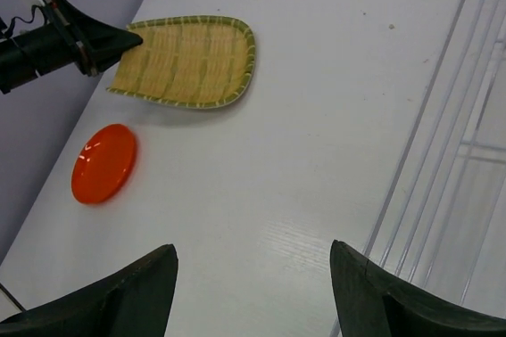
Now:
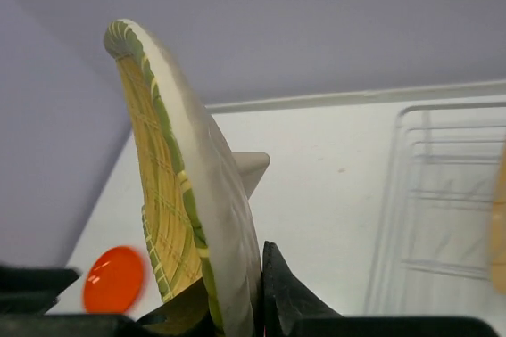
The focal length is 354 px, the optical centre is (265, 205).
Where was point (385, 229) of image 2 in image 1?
[441, 102]
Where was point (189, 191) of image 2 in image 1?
moved
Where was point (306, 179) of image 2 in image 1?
[340, 40]
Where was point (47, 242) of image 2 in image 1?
[40, 117]
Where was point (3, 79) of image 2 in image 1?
out of view
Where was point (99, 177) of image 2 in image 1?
hidden
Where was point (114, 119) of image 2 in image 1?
out of view
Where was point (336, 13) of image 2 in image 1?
out of view
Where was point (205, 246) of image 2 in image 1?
moved
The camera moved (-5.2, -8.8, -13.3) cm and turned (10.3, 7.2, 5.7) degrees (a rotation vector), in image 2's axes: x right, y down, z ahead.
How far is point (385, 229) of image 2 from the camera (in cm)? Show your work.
Match in image 1: (441, 102)
Lens distortion: small
Without the rotation = (441, 102) rotated by (-10.3, -7.2, -5.7) degrees = (376, 158)
Shift in y = 158 - 229 = -71 px
Pixels from centre = 158 - 205 = -47 px
Depth = (focal length * move down - pixels from centre * move ahead) / shift = (354 * (-8.8) - (-47) * (-13.3)) / (-71) = (-3115.2 - 625.1) / (-71) = -3740.3 / (-71) = 52.7 cm
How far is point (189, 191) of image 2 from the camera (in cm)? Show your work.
Match in image 1: it moved, so can't triangulate
Depth by eye ≈ 8.2 cm
